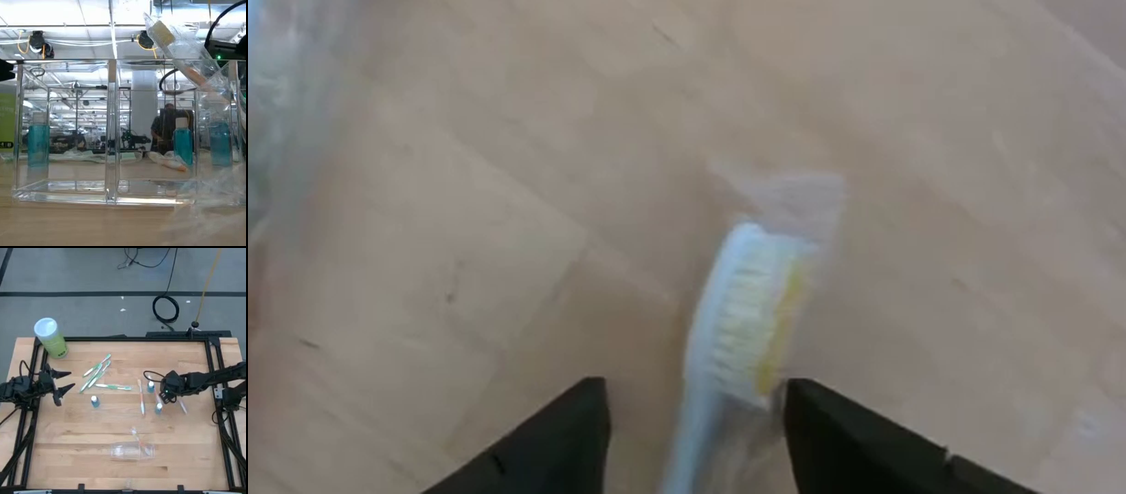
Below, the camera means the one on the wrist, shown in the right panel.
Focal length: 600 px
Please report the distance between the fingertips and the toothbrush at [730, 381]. 1.5 cm
